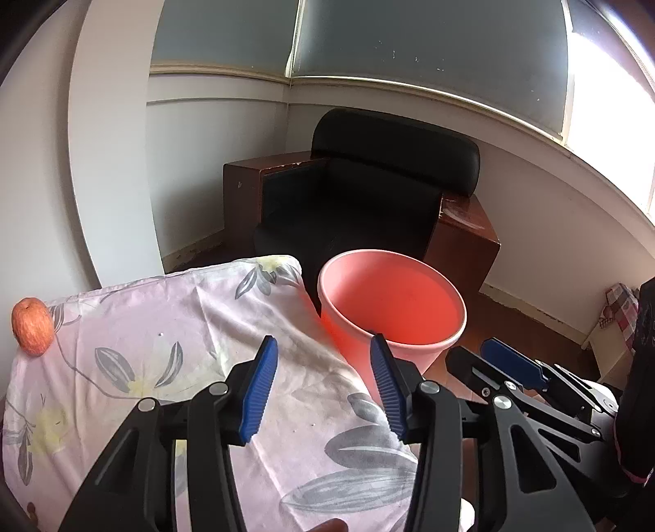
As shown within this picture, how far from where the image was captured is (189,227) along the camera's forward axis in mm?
1151

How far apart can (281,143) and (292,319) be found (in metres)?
1.490

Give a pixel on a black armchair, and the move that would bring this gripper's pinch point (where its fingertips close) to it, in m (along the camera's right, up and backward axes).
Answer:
(368, 204), offset (0.189, 0.354, -0.927)

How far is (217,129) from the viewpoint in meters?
1.007

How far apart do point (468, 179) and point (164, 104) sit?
1317mm

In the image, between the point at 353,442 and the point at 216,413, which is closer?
the point at 216,413

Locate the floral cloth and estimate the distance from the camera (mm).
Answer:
(172, 360), 243 mm

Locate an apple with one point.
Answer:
(32,325)

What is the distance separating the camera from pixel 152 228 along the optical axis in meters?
0.740

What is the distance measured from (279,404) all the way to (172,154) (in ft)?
3.682

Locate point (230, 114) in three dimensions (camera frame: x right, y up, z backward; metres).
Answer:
(-0.478, 0.824, -1.018)

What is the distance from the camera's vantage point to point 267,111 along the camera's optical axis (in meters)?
1.216

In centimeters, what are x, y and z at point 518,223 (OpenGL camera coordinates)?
(99.7, 27.8, -99.7)

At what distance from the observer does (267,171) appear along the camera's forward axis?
2.480 feet

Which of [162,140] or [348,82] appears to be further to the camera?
[348,82]

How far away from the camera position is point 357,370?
0.318 metres

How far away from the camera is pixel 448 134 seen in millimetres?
915

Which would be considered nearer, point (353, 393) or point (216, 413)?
point (216, 413)

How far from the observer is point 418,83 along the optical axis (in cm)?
91.6

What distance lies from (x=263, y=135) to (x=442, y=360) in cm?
148.5
